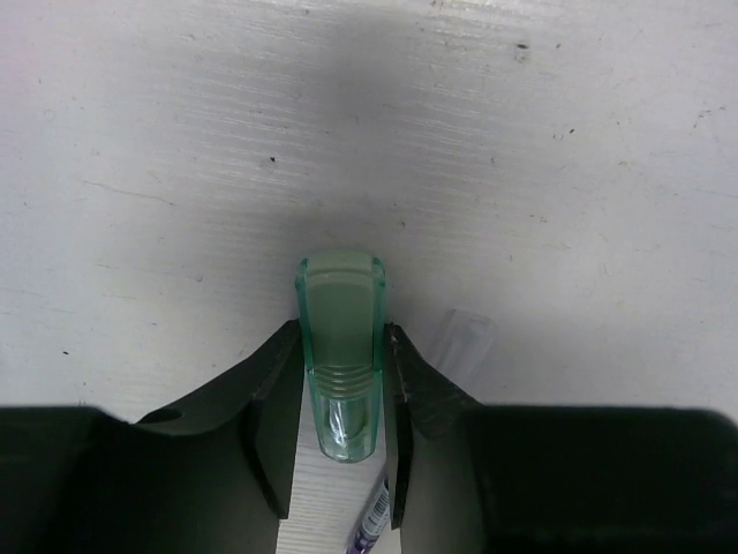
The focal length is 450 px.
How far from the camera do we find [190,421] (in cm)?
6.9

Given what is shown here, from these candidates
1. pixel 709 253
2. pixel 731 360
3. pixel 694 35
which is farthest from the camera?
pixel 731 360

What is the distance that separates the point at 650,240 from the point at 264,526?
129 mm

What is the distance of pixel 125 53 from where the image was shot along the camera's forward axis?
4.32 inches

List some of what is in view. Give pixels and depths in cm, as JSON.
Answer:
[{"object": "purple pen", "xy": [375, 521], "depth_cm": 19.6}, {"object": "pastel green highlighter", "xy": [340, 335], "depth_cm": 13.7}]

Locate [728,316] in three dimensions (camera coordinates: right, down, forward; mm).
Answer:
(120, 12, 146)

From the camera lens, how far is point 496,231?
13.2cm

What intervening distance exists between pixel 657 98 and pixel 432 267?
0.237 feet

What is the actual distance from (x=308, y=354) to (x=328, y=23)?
3.67 inches

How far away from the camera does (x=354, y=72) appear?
111 millimetres

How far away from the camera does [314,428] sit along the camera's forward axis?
0.17 m

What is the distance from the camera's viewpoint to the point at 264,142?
120 mm

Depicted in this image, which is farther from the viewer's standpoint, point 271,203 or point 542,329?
point 542,329

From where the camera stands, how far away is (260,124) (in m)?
0.12

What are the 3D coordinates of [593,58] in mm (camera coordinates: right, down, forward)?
(57, -54, 109)

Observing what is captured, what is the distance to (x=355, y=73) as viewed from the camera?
111 mm

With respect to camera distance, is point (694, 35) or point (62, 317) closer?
point (694, 35)

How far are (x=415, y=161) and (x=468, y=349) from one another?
6.7 centimetres
